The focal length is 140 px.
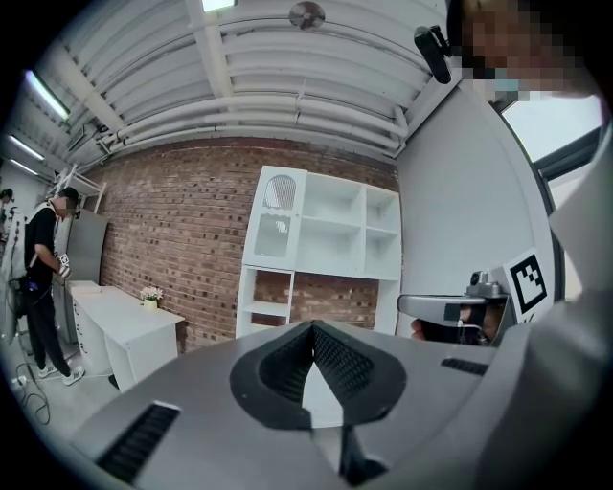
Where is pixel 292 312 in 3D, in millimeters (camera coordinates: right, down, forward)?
(-123, 503, 1027)

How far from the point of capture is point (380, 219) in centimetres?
110.9

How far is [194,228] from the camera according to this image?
1.028m

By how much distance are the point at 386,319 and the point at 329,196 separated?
1.033 m

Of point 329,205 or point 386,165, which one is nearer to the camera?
point 329,205

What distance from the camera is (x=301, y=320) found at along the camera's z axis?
1027mm

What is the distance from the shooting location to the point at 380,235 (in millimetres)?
967

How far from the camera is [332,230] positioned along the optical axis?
3.275 feet

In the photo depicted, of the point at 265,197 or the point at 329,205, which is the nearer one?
the point at 265,197

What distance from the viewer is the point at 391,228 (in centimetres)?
97.5

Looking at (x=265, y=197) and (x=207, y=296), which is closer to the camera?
(x=265, y=197)

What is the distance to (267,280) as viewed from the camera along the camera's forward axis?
104.2cm

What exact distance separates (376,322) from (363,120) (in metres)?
1.635

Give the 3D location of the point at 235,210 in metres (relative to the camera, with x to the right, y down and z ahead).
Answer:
(-0.606, -0.295, 1.093)

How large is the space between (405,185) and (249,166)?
1556 mm

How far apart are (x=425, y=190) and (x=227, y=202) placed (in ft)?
5.647

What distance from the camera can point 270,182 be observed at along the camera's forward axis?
2.749 feet

